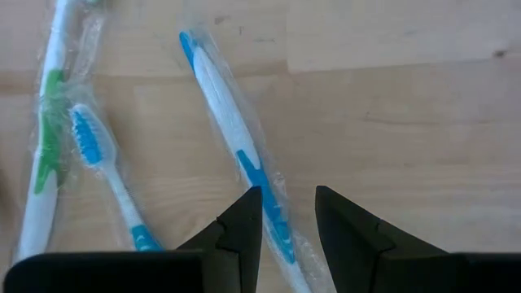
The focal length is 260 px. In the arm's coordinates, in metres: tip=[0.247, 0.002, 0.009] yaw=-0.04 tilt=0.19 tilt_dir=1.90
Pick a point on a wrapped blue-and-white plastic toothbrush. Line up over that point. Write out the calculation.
Wrapped blue-and-white plastic toothbrush: pixel (237, 146)
Where the gripper would land: (286, 179)
Offset right in the image ≈ -0.025 m
Offset up in the image ≈ 0.016 m
Image right, in the arm's axes = (cos(yaw), sin(yaw)) = (cos(-0.04), sin(-0.04)) = (0.999, -0.040)
Image up, in the arm's axes = (-sin(yaw), cos(yaw)) = (0.040, 0.999)
Move = offset right × image right + offset up × image up = -0.025 × (0.999, -0.040) + 0.016 × (0.040, 0.999) = (-0.024, 0.017) m
New position = tip + move = (0.247, 0.002) + (-0.024, 0.017) = (0.223, 0.019) m
Length of the move = √((-0.024)² + 0.017²) = 0.029 m
Lined up already (within 0.02 m)? 0.029 ≥ 0.02, so no
